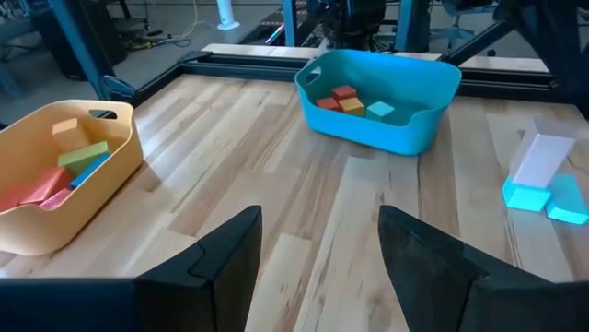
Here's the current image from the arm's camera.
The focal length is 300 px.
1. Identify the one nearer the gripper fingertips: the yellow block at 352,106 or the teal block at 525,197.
the teal block
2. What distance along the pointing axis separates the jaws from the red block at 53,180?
0.236 metres
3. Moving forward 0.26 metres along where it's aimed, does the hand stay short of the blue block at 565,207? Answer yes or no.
no
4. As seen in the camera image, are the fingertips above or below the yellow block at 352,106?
below
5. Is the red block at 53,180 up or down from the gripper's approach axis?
down
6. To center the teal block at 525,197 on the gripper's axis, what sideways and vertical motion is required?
right: 0.227 metres, then down: 0.078 metres
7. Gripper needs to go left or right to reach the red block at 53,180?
left
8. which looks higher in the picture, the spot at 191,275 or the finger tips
the finger tips
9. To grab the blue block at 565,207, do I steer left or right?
right
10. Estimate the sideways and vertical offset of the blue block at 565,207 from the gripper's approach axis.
right: 0.260 metres, then down: 0.083 metres
